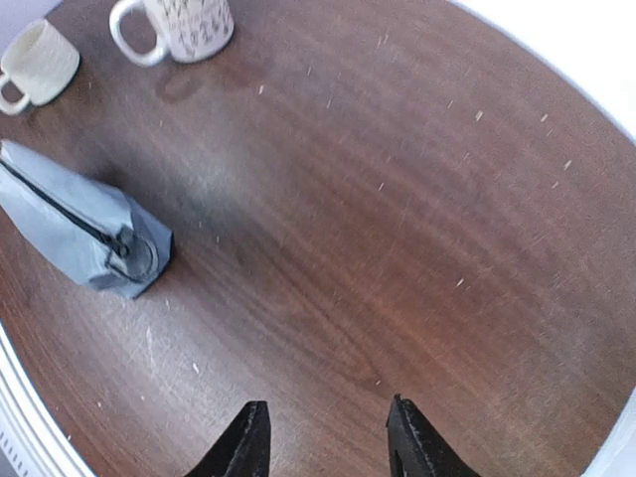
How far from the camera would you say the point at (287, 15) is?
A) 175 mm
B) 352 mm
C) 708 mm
B)

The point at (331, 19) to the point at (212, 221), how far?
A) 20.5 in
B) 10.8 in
B)

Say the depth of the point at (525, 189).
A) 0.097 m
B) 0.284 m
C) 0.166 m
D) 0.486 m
B)

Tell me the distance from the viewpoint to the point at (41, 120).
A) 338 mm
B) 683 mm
A)

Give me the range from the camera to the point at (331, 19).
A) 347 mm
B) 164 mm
A)

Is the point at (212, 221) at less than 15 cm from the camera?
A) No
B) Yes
A)

